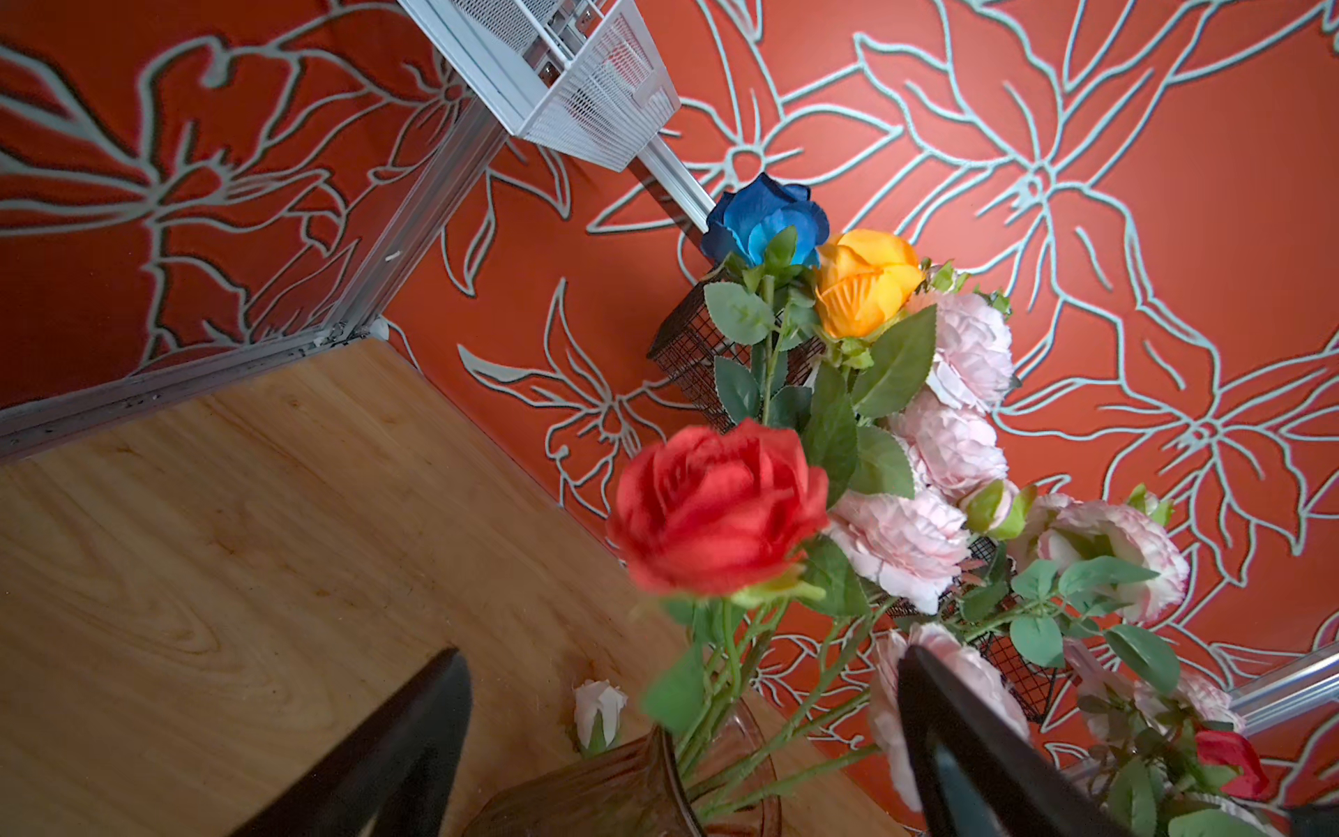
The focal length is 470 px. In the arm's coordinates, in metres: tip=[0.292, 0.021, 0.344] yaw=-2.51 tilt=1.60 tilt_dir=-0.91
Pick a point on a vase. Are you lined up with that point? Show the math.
Vase: at (621, 794)
Going straight down, the gripper lands: below the image
Error right in the image ≈ 0.133 m
Error up in the image ≈ 0.094 m
Image right, in the arm's axes = (cos(yaw), sin(yaw)) = (cos(-2.51), sin(-2.51)) = (-0.807, -0.590)
Image up, in the arm's axes = (-sin(yaw), cos(yaw)) = (0.590, -0.807)
Move = error right * image right + error up * image up = 0.133 * (-0.807, -0.590) + 0.094 * (0.590, -0.807) = (-0.052, -0.154) m
Target = tip + move = (0.292, 0.021) + (-0.052, -0.154) = (0.240, -0.133) m
Distance to move = sqrt((-0.052)^2 + (-0.154)^2) = 0.163 m
Lined up (within 0.02 m)? 0.163 >= 0.02, so no
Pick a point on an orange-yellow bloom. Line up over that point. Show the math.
Orange-yellow bloom: at (872, 274)
Going straight down, the gripper lands: below the image
Error right in the image ≈ 0.048 m
Error up in the image ≈ 0.195 m
Image right, in the arm's axes = (cos(yaw), sin(yaw)) = (cos(-2.51), sin(-2.51)) = (-0.807, -0.590)
Image up, in the arm's axes = (-sin(yaw), cos(yaw)) = (0.590, -0.807)
Move = error right * image right + error up * image up = 0.048 * (-0.807, -0.590) + 0.195 * (0.590, -0.807) = (0.076, -0.186) m
Target = tip + move = (0.292, 0.021) + (0.076, -0.186) = (0.368, -0.165) m
Distance to move = sqrt(0.076^2 + (-0.186)^2) = 0.201 m
Already lined up (within 0.02 m)? 0.201 >= 0.02, so no
